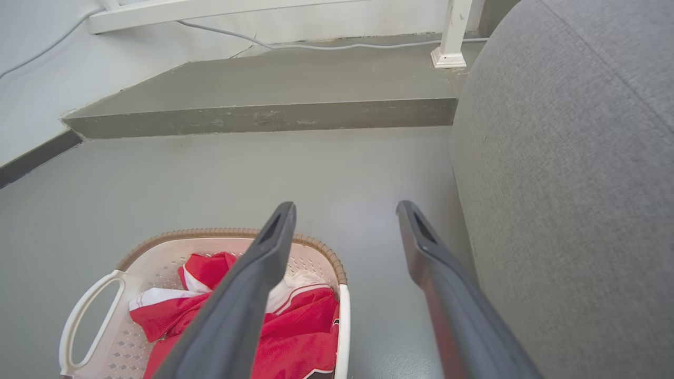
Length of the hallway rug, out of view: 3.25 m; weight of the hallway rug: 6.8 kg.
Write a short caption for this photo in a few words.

Gripper above a laundry basket

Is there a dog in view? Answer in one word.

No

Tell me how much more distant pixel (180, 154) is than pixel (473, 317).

562 millimeters

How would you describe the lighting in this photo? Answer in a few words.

Bright, soft and fairly even

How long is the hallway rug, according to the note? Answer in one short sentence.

The hallway rug is 3.25 m long.

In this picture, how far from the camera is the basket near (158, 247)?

334 millimeters

